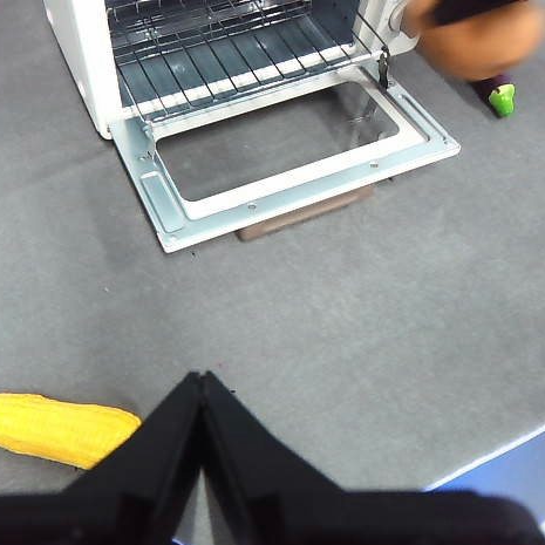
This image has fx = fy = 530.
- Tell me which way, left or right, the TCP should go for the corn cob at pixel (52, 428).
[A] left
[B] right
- A
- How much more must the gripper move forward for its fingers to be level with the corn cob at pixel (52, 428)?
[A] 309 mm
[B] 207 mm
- B
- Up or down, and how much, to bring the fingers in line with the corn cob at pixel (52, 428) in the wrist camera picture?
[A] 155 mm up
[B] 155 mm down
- B
